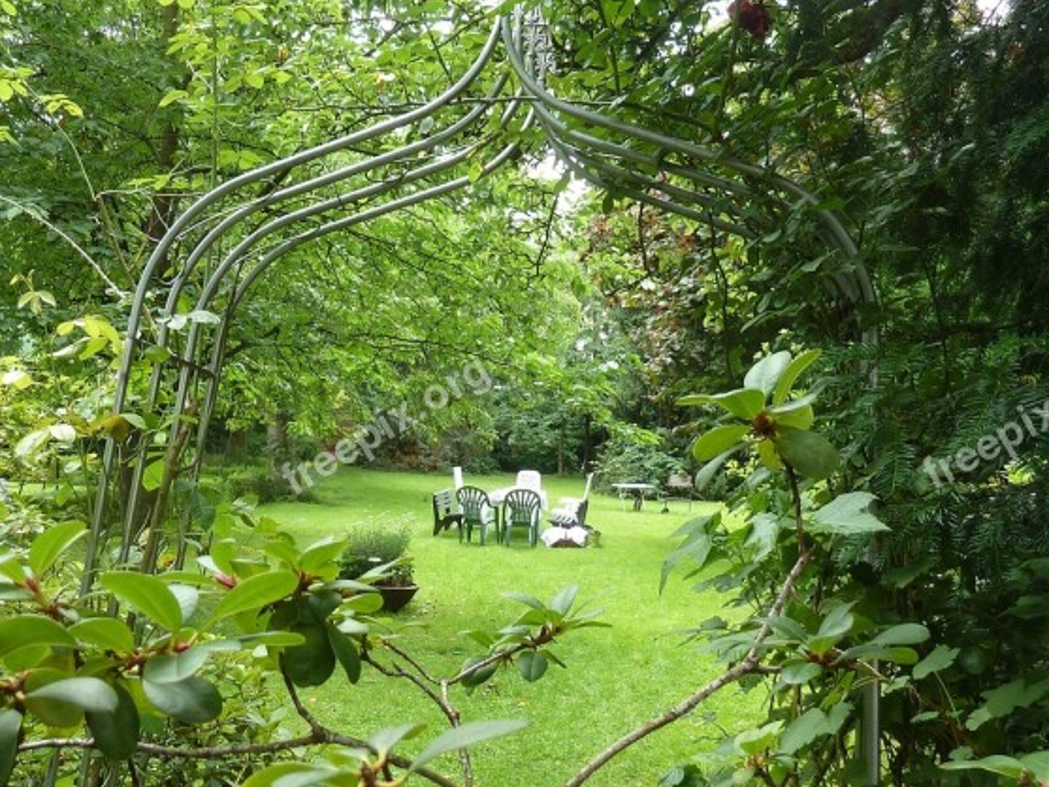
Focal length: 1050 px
Prompt: For this image, determine the depth of the curved metal rod at (198, 211). Tell me briefly.
Response: 2.27 metres.

Prompt: 0.94 metres — is the surface at (1012, 317) closer than that to the camera?
Response: no

Prompt: Along the viewing direction, how far away is the surface at (908, 413)? Tell me briefly.
Response: That's 1.93 metres.

Prompt: What depth would a depth sensor at the camera report for the surface at (852, 49)? Tell me briefly.
Response: I'd estimate 2.39 metres.

Prompt: Range to the surface at (797, 44)? Tell me briefly.
Response: 2.36 metres from the camera.

Prompt: What's the straight distance from the curved metal rod at (198, 211) over to the surface at (797, 44)? Tell me briefly.
Response: Roughly 1.39 metres.

Prompt: Next, the distance between the surface at (908, 413) and the surface at (852, 49). Tell me briefly.
Response: Straight line: 0.98 metres.

